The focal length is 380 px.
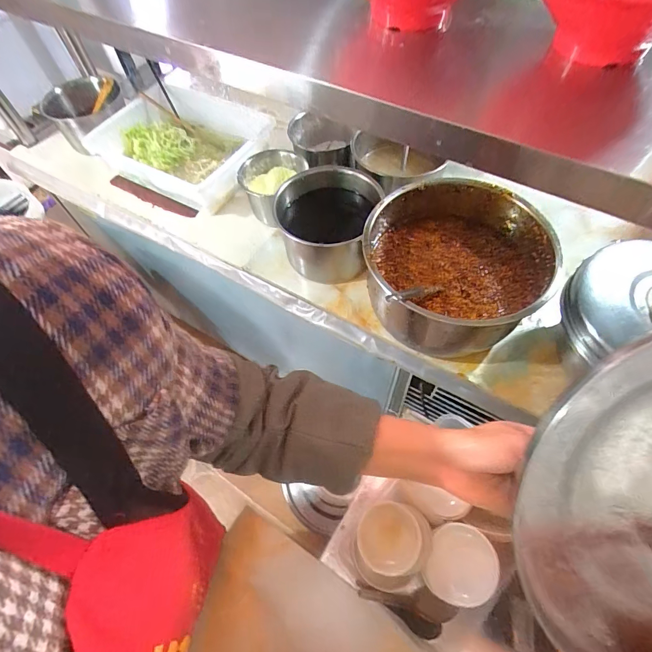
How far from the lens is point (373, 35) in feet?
1.618

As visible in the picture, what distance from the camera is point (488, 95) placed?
0.515 m

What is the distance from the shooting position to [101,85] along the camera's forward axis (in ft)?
3.291

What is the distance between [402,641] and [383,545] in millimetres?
150

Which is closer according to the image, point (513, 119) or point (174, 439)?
point (174, 439)

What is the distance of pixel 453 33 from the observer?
1.483 ft

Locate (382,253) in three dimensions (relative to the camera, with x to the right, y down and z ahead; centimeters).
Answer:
(10.0, -12.9, 67.1)

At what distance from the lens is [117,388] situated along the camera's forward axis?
8.53 inches

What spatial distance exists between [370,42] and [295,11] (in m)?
0.167

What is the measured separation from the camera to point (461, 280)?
0.627 m

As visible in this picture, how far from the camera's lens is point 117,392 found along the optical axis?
0.216m

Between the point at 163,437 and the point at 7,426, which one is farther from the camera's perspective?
the point at 163,437

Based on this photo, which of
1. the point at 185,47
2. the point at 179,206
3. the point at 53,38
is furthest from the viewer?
the point at 53,38

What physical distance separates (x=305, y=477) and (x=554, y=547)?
0.220 metres

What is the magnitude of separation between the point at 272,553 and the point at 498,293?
53.7 cm

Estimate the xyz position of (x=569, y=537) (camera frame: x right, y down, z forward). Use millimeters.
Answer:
(185, 161, 288)

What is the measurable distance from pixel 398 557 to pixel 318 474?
217 mm

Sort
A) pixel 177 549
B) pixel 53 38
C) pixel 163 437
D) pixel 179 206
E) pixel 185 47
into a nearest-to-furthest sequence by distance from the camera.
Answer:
pixel 163 437, pixel 177 549, pixel 185 47, pixel 179 206, pixel 53 38

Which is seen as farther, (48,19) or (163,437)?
(48,19)

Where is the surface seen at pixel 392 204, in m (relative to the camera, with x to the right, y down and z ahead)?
(0.118, -0.213, 0.665)

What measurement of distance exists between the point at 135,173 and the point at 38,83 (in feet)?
1.824

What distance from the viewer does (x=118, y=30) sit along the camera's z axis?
1.625 feet

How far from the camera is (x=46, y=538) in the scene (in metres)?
0.174
